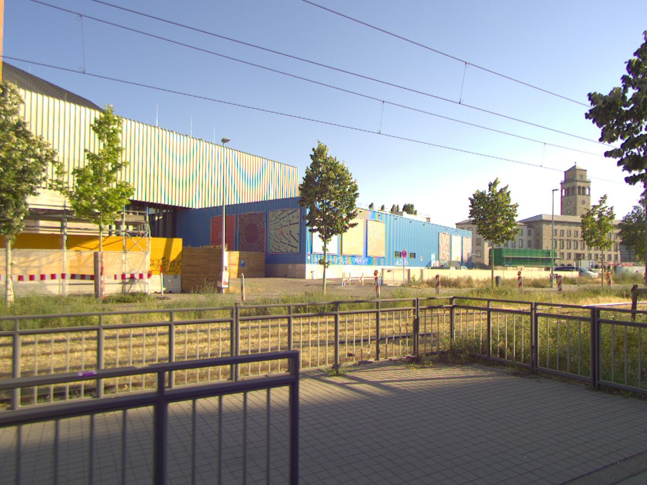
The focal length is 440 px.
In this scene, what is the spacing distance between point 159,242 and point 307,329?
17337mm

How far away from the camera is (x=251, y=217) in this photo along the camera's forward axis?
4907 centimetres

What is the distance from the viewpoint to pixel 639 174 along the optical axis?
7.47 meters

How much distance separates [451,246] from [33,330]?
72.1 metres

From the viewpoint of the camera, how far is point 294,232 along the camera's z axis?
45.1 meters

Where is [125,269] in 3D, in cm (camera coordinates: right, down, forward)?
(-965, 128, 2146)

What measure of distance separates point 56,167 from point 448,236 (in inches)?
2552

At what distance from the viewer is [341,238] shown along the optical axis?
49.6 m

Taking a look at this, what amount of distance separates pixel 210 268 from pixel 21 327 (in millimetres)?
16083

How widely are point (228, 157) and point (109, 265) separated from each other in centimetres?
4056

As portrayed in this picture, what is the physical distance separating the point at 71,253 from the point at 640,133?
78.1 feet

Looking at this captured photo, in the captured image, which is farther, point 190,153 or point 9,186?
point 190,153

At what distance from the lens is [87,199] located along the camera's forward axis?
1922 cm

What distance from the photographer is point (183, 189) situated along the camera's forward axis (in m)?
56.1

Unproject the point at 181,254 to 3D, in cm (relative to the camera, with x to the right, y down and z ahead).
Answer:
(-820, 65, 2543)

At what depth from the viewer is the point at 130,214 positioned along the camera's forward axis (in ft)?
73.1

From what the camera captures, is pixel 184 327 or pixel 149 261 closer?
pixel 184 327

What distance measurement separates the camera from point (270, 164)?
2708 inches

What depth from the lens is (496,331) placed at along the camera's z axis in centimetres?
661

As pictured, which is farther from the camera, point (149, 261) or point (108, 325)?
point (149, 261)

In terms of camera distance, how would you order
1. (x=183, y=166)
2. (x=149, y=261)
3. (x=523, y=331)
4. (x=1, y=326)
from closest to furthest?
(x=523, y=331) < (x=1, y=326) < (x=149, y=261) < (x=183, y=166)

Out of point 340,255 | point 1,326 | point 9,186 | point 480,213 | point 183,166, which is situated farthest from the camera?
point 183,166

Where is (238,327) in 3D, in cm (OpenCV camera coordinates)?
(-198, 192, 1023)
